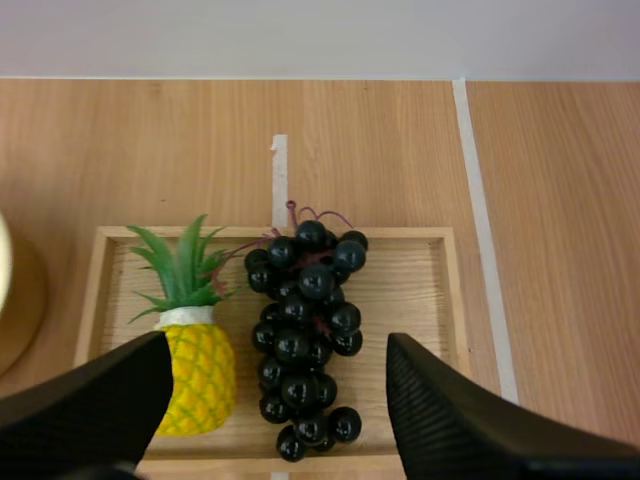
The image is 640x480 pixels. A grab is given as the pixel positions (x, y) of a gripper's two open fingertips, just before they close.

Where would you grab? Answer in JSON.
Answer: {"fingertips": [[242, 311], [372, 314]]}

